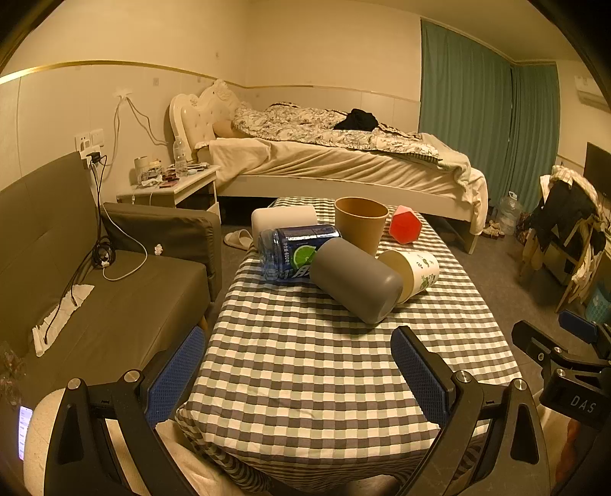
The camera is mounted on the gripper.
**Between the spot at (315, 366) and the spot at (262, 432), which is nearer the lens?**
the spot at (262, 432)

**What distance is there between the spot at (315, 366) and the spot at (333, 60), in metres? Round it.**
2.98 metres

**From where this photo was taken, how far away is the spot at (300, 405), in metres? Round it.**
0.18 metres

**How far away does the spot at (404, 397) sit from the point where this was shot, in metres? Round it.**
0.18 metres

